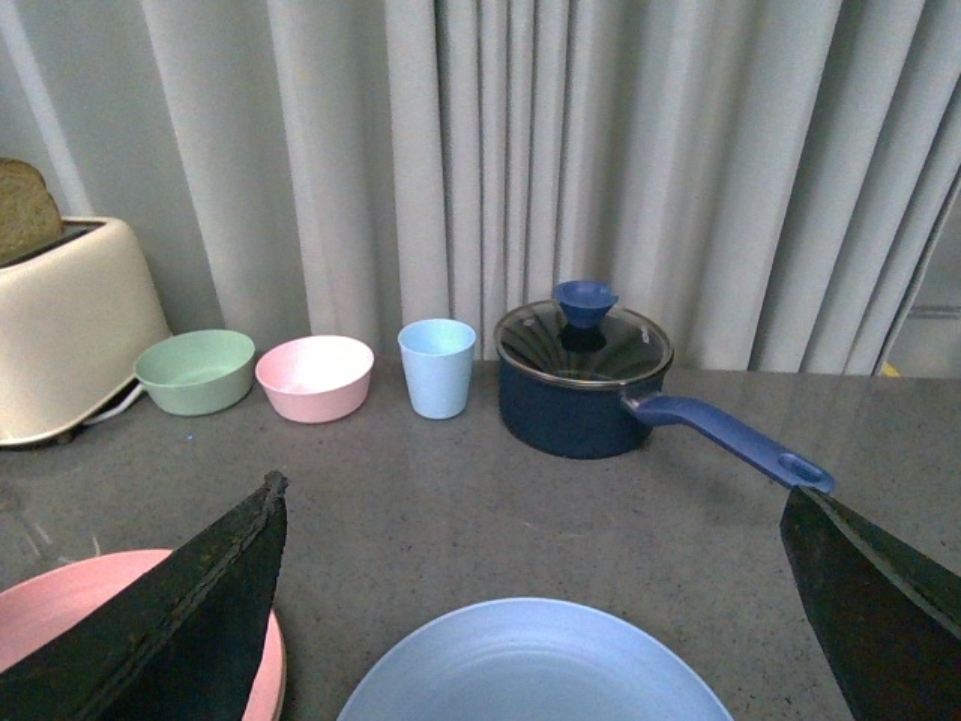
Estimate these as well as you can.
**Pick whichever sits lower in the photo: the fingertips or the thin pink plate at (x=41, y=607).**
the thin pink plate at (x=41, y=607)

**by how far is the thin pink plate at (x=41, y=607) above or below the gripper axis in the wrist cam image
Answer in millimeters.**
249 down

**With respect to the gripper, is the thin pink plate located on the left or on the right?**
left

